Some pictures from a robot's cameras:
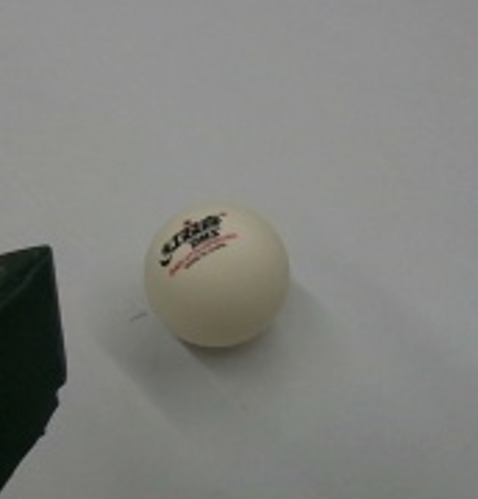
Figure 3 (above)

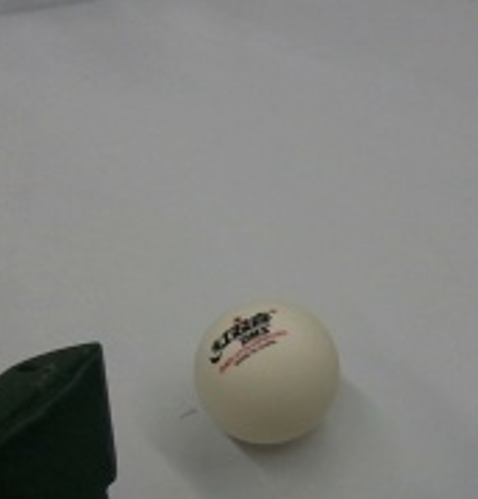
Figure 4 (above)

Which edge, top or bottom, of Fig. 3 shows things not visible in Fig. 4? bottom
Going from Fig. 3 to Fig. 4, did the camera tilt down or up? up
